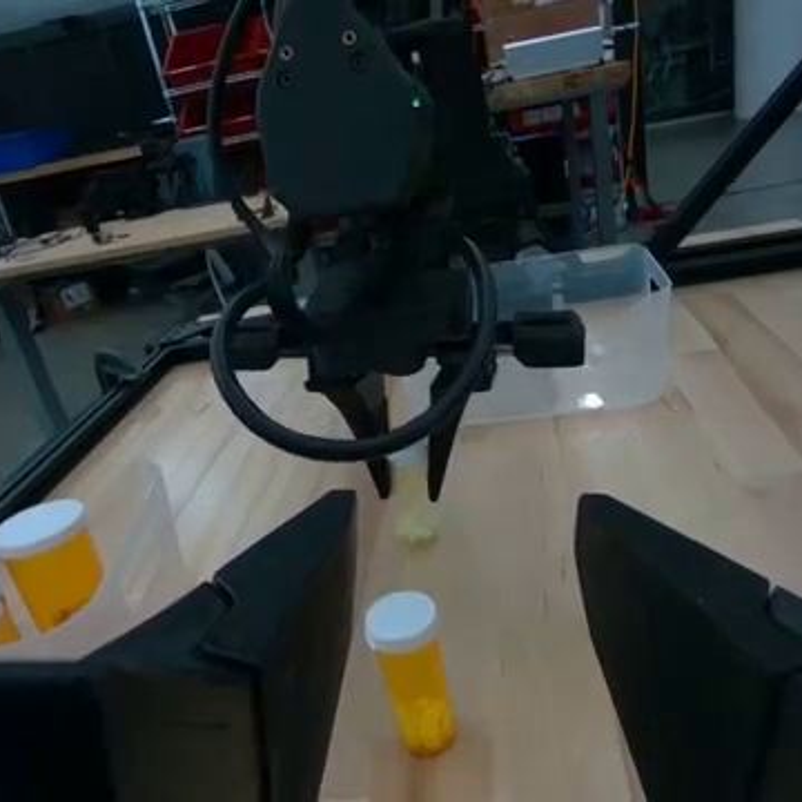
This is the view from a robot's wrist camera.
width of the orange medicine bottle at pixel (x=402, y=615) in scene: 21 mm
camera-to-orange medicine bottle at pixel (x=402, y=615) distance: 264 mm
